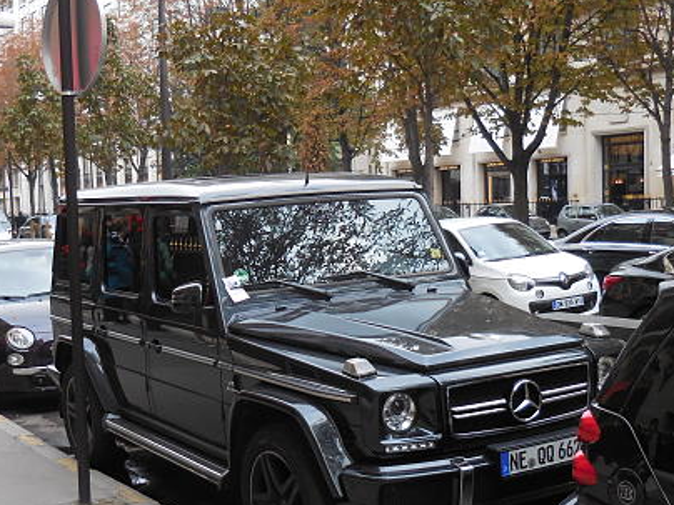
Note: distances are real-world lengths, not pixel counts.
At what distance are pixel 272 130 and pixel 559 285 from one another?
472 cm

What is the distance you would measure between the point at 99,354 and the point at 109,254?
689 millimetres

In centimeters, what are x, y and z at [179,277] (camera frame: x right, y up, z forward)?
(-91, -14, 590)

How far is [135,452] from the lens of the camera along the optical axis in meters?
7.73

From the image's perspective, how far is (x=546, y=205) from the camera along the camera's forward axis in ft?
157

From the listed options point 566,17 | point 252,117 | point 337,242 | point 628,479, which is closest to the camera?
point 628,479

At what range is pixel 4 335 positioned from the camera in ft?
31.3

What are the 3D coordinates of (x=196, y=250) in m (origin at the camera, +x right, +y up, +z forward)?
(-0.79, 0.01, 5.75)

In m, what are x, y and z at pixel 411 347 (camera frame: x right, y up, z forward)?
(0.33, -0.43, 4.67)

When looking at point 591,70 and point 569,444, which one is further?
point 591,70

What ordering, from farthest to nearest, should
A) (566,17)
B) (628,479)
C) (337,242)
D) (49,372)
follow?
1. (566,17)
2. (49,372)
3. (337,242)
4. (628,479)

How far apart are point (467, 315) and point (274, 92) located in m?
10.3

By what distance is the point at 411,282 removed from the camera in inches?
230

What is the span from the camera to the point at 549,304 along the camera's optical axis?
13494 mm

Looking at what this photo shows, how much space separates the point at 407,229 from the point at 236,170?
9540 mm

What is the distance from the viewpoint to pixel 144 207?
6.36 m

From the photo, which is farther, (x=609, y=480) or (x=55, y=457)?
(x=55, y=457)

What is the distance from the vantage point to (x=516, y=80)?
835 inches

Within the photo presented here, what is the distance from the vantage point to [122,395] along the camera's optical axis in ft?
21.8

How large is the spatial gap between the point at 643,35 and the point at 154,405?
2165cm

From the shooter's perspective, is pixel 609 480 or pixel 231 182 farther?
pixel 231 182

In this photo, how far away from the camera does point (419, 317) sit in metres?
5.18

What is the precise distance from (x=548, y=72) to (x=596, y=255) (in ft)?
17.7
